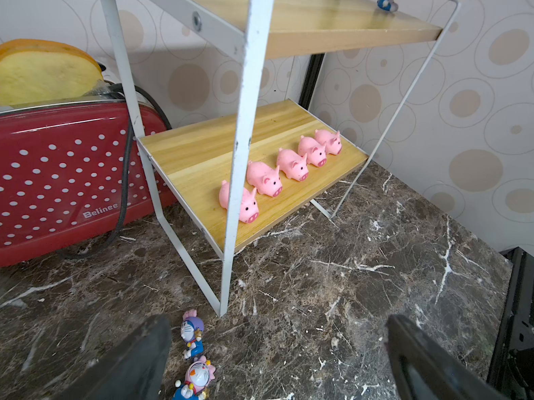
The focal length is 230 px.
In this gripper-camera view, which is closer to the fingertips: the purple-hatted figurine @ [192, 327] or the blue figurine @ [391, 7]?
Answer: the purple-hatted figurine
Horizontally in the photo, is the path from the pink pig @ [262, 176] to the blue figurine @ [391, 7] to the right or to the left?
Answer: right
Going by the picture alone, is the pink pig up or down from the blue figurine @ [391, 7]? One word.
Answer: down
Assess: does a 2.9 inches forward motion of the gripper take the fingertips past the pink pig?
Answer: nope
